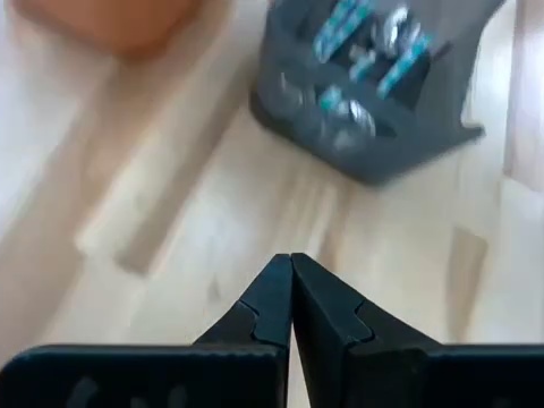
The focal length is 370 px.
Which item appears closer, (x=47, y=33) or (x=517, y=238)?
(x=47, y=33)

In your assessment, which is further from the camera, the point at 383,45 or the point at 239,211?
the point at 383,45

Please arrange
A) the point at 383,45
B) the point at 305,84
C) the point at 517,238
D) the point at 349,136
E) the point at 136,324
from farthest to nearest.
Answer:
the point at 383,45 → the point at 517,238 → the point at 349,136 → the point at 305,84 → the point at 136,324

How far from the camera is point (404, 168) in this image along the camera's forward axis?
243mm

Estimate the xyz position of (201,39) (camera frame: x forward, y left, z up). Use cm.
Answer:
(27.9, 5.4, 12.6)

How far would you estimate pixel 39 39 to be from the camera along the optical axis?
0.238m

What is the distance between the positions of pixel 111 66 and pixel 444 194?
0.263 m

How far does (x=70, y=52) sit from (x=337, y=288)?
250 mm

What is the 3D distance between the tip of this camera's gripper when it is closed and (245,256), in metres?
0.118

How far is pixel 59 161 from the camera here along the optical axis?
0.695 ft

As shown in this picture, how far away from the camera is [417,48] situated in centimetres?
32.8

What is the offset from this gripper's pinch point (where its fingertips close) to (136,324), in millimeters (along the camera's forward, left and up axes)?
(82, 79, -44)

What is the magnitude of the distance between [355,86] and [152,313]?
0.164 m

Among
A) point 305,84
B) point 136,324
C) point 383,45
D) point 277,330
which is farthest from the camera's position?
point 383,45

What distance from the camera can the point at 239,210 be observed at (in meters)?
0.235

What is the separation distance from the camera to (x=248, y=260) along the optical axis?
0.224 m

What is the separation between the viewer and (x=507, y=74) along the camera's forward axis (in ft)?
1.245

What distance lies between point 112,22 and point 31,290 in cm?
16.0

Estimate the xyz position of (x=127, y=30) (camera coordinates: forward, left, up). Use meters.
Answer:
(0.225, 0.090, 0.108)

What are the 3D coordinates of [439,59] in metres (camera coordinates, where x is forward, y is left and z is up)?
(0.334, -0.150, 0.130)

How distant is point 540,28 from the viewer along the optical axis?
1.431 ft

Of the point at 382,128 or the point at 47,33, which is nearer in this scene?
the point at 382,128

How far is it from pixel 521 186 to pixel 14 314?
37.9 cm

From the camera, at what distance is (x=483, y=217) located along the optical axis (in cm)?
29.4

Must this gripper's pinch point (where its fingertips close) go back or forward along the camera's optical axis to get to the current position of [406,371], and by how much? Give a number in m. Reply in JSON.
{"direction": "back", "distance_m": 0.067}

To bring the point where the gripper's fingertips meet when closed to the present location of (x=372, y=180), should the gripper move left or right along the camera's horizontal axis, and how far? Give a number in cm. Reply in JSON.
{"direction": "right", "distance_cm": 6.6}
